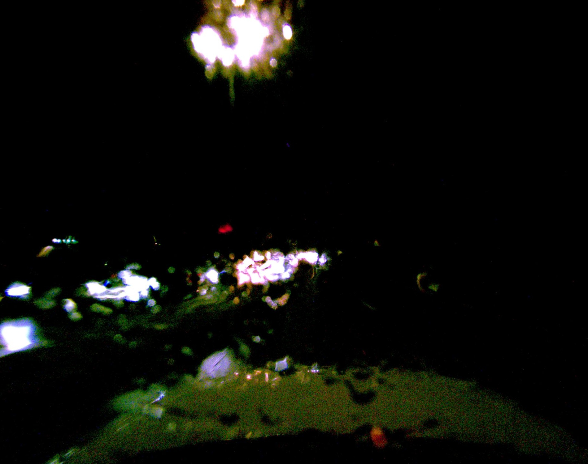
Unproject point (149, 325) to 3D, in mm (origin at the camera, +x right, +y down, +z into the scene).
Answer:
(-2922, 1895, 6299)

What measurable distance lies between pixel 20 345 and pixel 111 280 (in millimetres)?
3554

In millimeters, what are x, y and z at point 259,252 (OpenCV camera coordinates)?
(-1181, 711, 10665)

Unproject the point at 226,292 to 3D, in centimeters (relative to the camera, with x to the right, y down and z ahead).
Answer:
(-281, 250, 1277)

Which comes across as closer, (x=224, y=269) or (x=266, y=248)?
(x=266, y=248)

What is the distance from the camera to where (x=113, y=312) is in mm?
9374

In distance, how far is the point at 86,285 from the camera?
30.5 ft

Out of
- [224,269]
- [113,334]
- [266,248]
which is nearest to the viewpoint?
[113,334]

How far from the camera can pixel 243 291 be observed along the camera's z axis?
12.8m

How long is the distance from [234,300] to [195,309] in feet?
5.97

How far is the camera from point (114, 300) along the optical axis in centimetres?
942

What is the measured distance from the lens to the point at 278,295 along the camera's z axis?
474 inches

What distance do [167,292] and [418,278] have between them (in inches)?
489

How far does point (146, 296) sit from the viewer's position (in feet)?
32.1

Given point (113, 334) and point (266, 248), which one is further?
point (266, 248)

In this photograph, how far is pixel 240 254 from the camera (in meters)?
10.6

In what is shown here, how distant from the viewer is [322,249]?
67.0 metres

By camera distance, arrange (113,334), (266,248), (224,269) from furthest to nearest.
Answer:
(224,269) > (266,248) > (113,334)

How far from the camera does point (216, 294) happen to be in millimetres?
11893

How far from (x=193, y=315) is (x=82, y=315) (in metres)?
4.00

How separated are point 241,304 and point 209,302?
136 cm

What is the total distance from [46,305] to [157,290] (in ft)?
11.8
